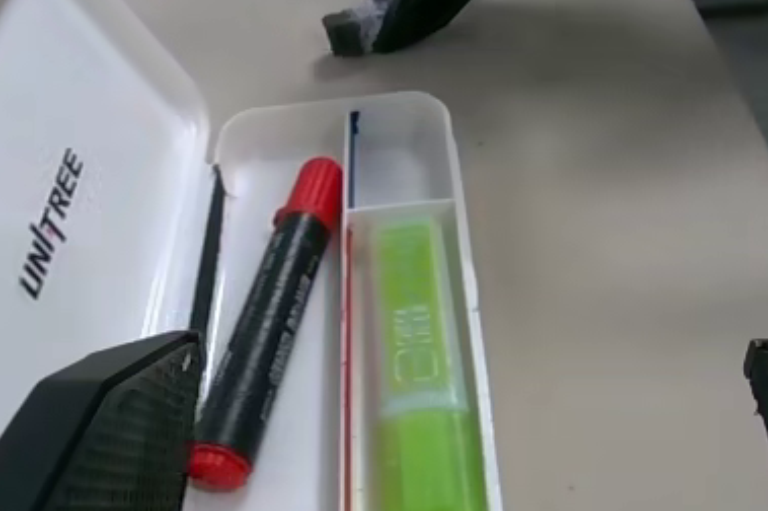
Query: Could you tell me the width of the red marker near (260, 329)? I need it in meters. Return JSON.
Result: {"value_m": 0.016}
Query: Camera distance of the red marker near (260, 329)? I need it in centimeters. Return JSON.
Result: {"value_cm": 22.4}
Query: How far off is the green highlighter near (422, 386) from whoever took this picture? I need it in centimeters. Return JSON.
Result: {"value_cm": 20.6}
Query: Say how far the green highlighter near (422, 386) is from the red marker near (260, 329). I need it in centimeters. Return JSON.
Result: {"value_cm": 5.1}
